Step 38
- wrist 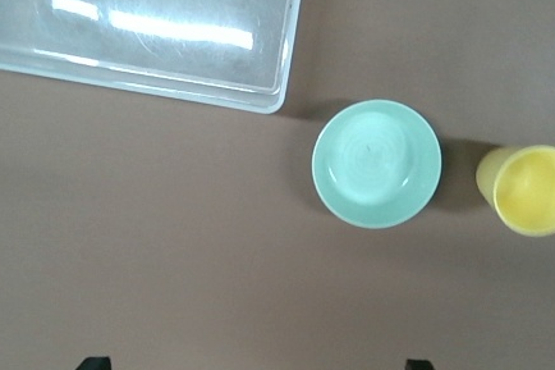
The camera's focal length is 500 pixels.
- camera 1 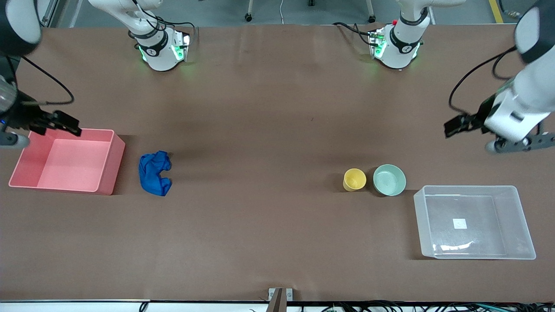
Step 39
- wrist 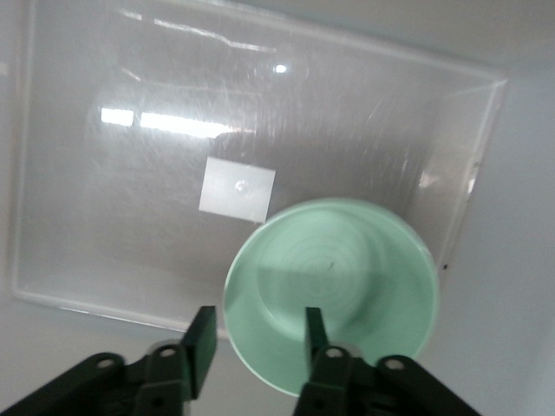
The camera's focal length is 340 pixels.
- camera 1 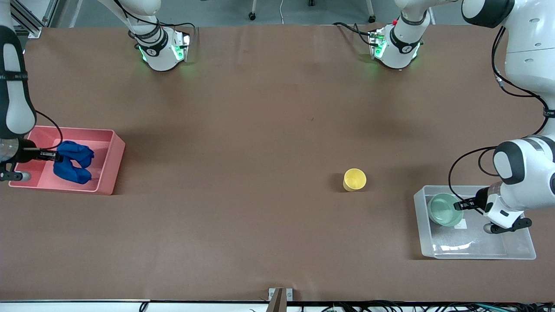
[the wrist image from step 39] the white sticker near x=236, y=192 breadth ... 5cm
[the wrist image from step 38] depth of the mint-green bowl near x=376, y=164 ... 50cm
